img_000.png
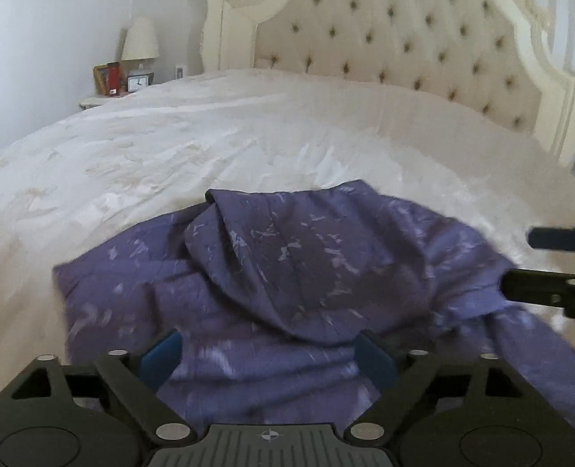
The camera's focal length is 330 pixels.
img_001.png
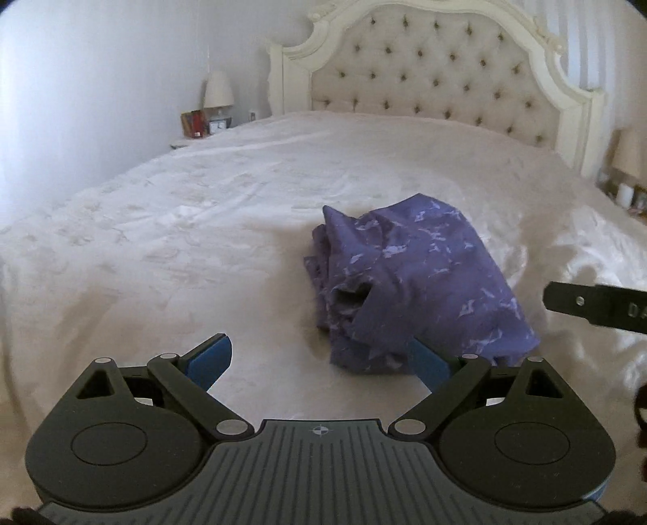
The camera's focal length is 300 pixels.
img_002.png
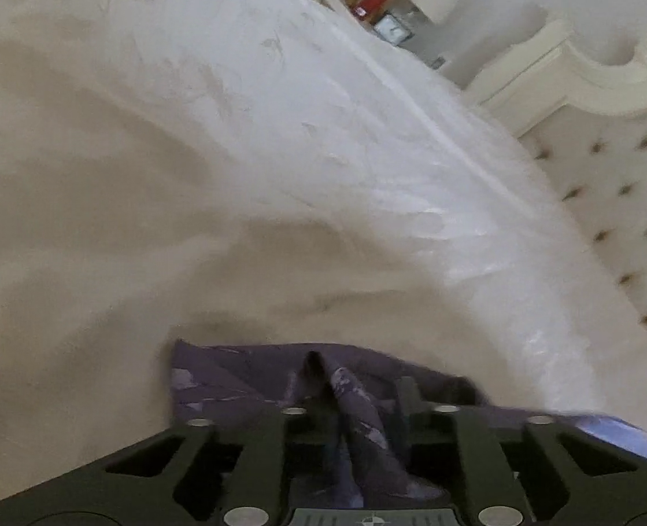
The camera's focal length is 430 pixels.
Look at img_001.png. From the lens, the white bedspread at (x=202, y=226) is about 48.1 cm away.
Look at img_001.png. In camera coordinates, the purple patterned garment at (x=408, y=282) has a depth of 26.0 cm.
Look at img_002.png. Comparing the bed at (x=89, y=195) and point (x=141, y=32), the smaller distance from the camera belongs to the bed at (x=89, y=195).
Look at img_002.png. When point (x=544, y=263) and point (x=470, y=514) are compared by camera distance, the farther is point (x=544, y=263).
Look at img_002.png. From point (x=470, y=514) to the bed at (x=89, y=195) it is 21.4 cm.
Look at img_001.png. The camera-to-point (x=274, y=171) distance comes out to 70.8 cm.
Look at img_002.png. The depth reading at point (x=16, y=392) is 12.8 cm.
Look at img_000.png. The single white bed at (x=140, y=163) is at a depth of 47.5 cm.
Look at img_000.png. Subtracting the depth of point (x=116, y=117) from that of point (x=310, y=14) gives 41.4 cm.
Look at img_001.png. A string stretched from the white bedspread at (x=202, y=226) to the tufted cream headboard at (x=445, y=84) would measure 111.9 cm.
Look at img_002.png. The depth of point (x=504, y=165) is 86.3 cm.
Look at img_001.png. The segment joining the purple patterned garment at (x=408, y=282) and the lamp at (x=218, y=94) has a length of 163.8 cm.
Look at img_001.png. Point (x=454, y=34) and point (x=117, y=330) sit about 141.4 cm from each other.
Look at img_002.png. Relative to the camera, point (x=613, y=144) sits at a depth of 99.2 cm.
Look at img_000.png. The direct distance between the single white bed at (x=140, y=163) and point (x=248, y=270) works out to 32.4 cm.
